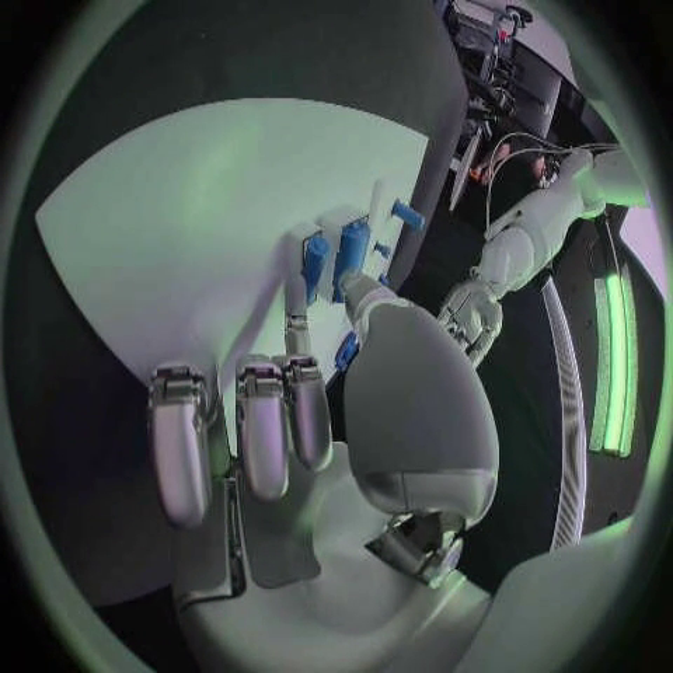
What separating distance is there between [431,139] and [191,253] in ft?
1.178

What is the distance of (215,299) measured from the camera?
94 millimetres

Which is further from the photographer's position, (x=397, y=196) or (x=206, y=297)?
(x=397, y=196)

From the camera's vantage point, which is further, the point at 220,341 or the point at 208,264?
the point at 220,341

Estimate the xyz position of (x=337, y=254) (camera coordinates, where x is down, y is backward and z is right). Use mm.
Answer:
(-50, -142, 3)

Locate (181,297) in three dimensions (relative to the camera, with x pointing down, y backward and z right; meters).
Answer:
(-0.015, -0.076, -0.076)

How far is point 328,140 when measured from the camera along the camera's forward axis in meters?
0.098

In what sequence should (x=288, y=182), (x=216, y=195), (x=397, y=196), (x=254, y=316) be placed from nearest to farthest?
(x=216, y=195) < (x=288, y=182) < (x=254, y=316) < (x=397, y=196)

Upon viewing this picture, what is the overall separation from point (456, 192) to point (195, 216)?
1807 mm

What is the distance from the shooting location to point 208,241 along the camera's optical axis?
75 millimetres

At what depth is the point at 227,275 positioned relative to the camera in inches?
3.71

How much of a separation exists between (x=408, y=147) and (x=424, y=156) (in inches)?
3.57

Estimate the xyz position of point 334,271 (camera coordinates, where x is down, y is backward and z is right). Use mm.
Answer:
(-43, -154, 1)

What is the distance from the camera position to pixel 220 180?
2.57 inches

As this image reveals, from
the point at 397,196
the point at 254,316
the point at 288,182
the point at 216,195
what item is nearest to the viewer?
the point at 216,195

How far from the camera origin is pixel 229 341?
0.386 feet

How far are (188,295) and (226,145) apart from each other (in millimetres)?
60

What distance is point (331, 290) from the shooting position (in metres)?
0.168

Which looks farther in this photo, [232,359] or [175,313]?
[232,359]

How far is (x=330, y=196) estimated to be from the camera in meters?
0.129

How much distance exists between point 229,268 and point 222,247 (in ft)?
0.038

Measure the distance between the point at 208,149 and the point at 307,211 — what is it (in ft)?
0.243

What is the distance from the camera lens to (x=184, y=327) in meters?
0.084
